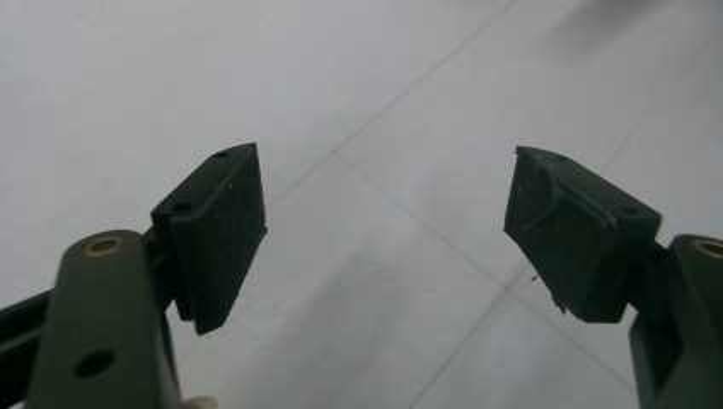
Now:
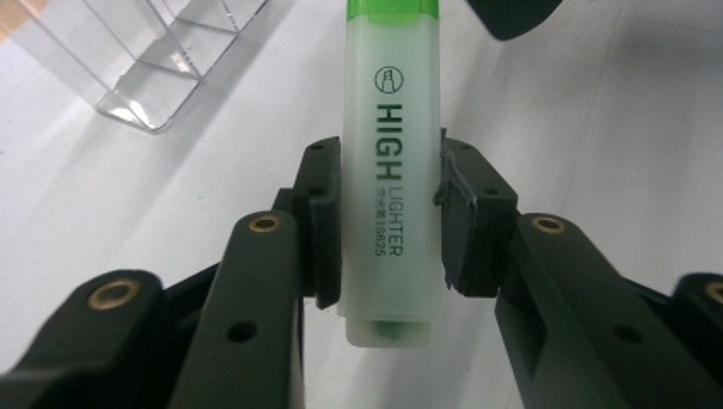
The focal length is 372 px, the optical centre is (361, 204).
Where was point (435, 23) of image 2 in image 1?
out of view
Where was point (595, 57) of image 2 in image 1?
out of view
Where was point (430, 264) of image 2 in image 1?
moved
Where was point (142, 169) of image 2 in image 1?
out of view
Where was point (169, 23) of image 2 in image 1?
out of view
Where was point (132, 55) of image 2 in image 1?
out of view
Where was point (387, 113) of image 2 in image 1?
out of view
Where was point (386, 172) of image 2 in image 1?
out of view
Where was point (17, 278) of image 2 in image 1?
out of view
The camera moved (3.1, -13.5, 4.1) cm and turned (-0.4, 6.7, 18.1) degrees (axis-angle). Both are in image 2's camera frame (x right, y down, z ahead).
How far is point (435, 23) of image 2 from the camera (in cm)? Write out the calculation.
Same point in image 1: out of view, so can't triangulate
Depth by eye ≈ 8.7 cm
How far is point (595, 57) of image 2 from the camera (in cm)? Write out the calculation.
Same point in image 1: out of view, so can't triangulate
Depth by eye ≈ 19.3 cm
